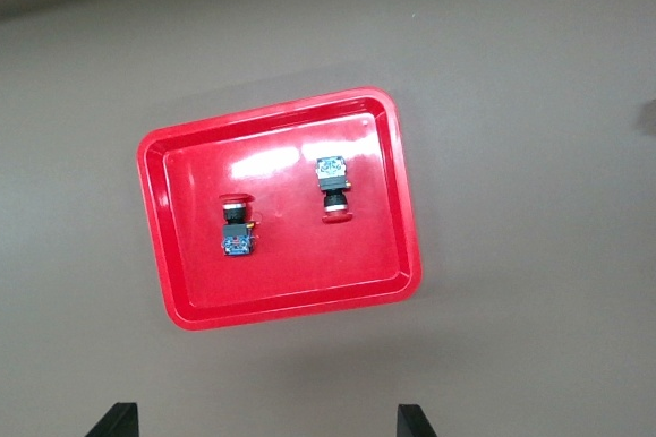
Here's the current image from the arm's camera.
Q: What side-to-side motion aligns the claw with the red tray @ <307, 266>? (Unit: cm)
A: 2.3 cm to the right
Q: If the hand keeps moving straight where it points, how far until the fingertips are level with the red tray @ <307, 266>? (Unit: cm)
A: 41.6 cm
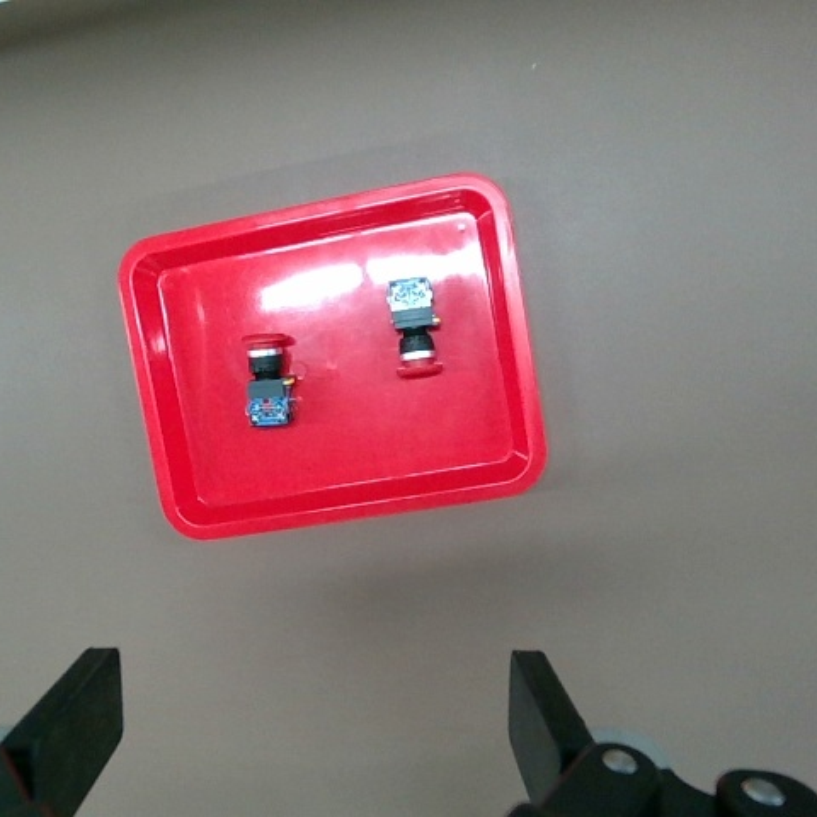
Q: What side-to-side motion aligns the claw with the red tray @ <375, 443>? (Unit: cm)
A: 2.3 cm to the right
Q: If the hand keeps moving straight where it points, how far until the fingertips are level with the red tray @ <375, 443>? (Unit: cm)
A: 41.5 cm
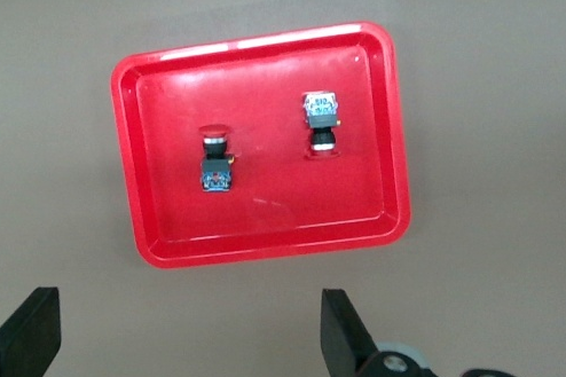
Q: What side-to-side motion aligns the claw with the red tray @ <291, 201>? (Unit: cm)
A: 9.9 cm to the right
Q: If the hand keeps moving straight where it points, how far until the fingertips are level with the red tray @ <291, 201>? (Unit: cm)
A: 38.7 cm
